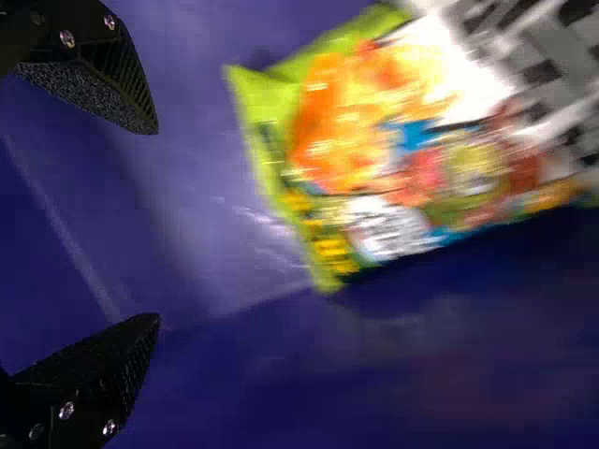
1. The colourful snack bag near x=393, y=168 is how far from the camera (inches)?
8.0 inches
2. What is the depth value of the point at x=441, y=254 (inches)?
8.7 inches
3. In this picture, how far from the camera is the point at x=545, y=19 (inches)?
6.8 inches
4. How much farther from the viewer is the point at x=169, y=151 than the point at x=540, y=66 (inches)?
5.0 inches
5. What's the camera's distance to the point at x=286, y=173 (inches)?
9.0 inches
